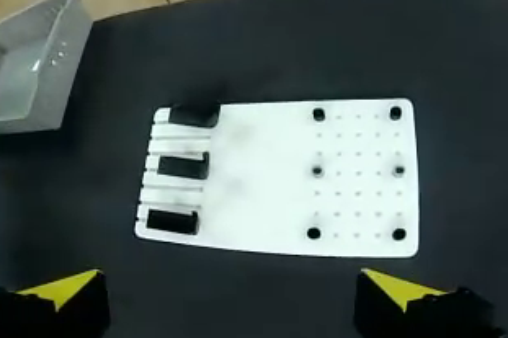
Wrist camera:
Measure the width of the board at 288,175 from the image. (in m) 0.159
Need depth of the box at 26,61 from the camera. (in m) 0.586
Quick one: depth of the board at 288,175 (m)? 0.341
